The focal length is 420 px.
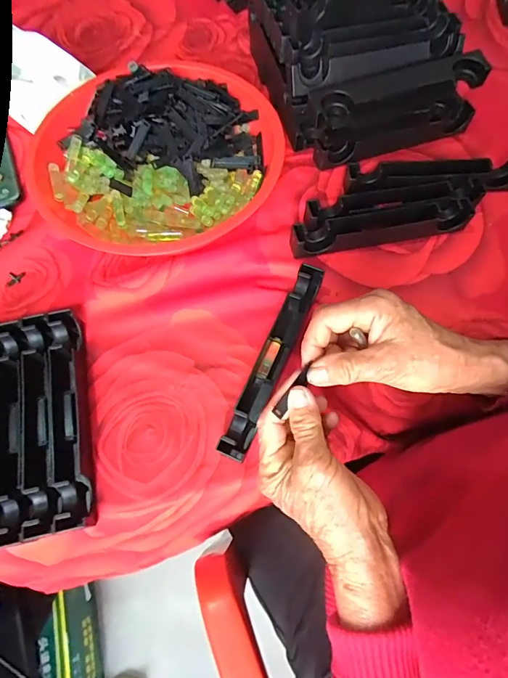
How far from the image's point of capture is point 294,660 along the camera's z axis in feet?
1.37

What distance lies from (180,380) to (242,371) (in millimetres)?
60

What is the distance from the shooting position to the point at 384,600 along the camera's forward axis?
0.25 metres

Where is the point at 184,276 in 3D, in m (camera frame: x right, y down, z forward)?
(-0.072, -0.065, 0.432)

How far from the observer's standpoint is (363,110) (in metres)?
0.44

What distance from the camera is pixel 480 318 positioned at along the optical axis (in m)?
0.43

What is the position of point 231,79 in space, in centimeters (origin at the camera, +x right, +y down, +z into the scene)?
(-2.4, -28.1, 45.0)

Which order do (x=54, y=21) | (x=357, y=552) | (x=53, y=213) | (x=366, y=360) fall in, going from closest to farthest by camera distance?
(x=357, y=552)
(x=366, y=360)
(x=53, y=213)
(x=54, y=21)

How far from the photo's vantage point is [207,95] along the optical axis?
450 mm

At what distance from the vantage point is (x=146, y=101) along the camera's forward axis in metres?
0.43

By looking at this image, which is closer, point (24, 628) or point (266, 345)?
point (266, 345)

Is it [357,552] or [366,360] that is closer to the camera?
[357,552]

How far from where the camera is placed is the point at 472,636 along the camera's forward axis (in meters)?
0.18

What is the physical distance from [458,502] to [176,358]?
262mm

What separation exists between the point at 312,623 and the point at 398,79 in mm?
569

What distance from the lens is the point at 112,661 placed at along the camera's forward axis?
0.76 metres

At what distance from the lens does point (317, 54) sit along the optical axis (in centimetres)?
45.9

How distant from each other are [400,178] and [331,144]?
0.285 feet

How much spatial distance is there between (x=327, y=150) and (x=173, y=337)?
27.9 cm

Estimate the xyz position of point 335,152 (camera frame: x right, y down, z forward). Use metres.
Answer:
(0.095, -0.218, 0.485)

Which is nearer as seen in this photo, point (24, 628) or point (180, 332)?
point (180, 332)

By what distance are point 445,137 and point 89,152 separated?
42.0 cm

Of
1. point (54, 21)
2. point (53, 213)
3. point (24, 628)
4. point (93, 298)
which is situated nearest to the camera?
point (53, 213)
